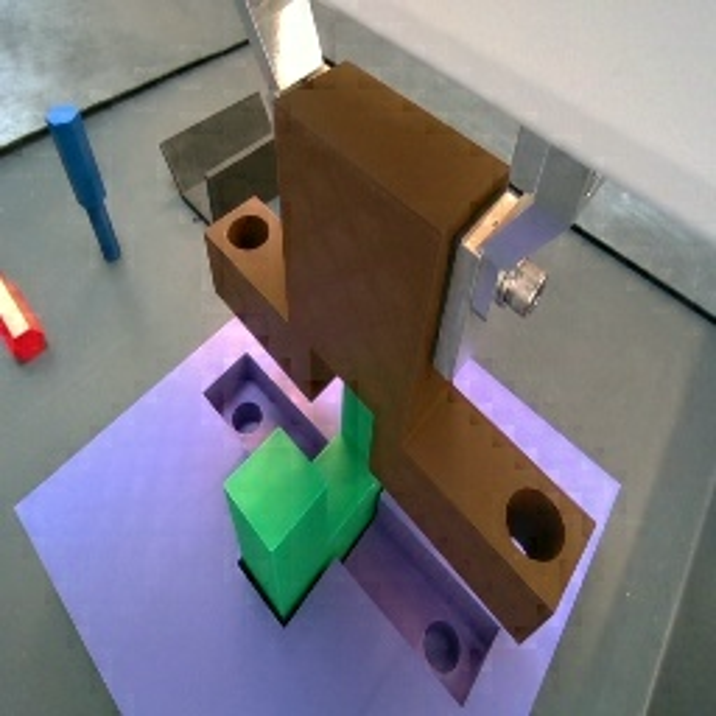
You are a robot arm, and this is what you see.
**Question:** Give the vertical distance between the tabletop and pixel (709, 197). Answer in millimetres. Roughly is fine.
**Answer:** 236 millimetres

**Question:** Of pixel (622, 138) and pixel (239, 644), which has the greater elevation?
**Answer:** pixel (622, 138)

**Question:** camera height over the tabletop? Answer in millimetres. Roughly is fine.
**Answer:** 267 millimetres

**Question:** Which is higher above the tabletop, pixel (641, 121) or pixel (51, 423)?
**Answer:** pixel (641, 121)

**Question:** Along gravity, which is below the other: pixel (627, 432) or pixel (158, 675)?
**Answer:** pixel (627, 432)

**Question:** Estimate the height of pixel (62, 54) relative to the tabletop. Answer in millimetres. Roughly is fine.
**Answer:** 42 millimetres

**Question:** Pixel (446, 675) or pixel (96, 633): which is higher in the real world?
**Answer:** pixel (96, 633)

